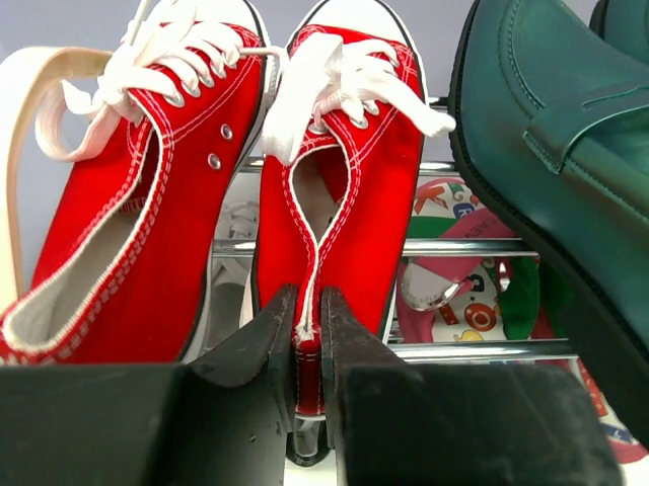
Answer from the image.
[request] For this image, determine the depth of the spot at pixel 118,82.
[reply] ~14.2 cm.
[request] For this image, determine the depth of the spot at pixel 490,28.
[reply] ~23.9 cm.
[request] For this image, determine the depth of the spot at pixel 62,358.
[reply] ~9.9 cm.
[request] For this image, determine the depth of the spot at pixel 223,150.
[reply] ~18.1 cm.
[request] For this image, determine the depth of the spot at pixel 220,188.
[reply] ~17.6 cm.
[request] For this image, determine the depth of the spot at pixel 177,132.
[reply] ~14.4 cm.
